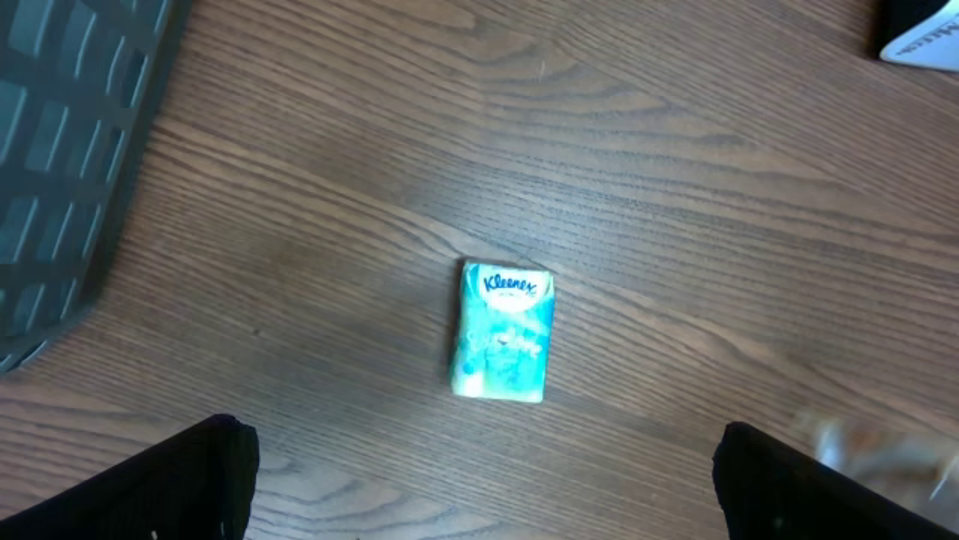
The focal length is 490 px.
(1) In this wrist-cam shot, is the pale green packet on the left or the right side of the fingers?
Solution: right
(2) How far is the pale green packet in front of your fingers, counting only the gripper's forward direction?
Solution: 15.1 cm
